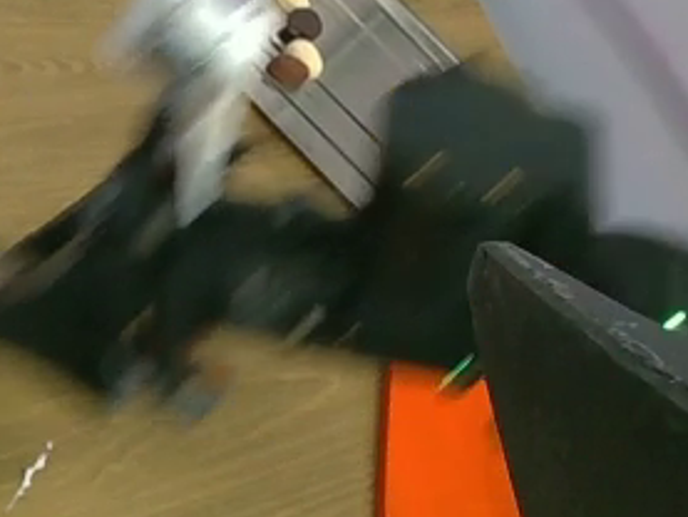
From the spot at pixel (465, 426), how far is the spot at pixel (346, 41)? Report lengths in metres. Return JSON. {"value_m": 0.368}
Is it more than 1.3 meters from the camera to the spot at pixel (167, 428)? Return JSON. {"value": false}
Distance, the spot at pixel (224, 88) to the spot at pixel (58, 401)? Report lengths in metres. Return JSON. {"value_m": 0.346}
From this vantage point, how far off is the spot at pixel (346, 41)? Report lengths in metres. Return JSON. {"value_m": 0.915}
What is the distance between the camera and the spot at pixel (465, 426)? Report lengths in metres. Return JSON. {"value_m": 0.782}
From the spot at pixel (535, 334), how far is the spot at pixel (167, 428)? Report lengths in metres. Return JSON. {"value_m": 0.540}
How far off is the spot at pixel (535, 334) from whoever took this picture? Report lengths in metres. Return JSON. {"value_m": 0.127}
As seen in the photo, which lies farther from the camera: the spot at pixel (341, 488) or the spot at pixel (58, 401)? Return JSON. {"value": "spot at pixel (341, 488)"}
